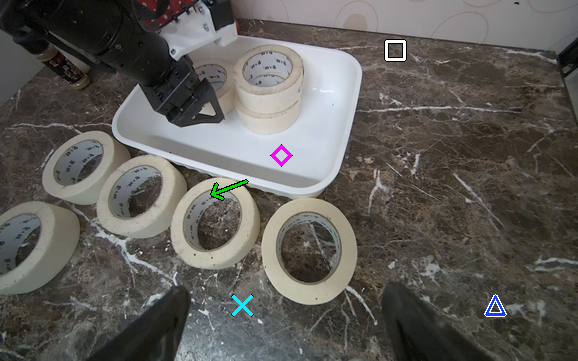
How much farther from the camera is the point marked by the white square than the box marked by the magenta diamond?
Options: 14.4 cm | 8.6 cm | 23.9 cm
8.6 cm
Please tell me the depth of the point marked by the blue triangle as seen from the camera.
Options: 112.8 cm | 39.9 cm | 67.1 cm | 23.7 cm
23.7 cm
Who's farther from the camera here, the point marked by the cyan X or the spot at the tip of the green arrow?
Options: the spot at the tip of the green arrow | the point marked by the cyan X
the spot at the tip of the green arrow
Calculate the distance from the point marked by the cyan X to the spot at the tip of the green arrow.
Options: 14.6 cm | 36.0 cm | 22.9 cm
14.6 cm
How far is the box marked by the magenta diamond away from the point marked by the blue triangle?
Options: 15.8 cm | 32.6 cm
32.6 cm
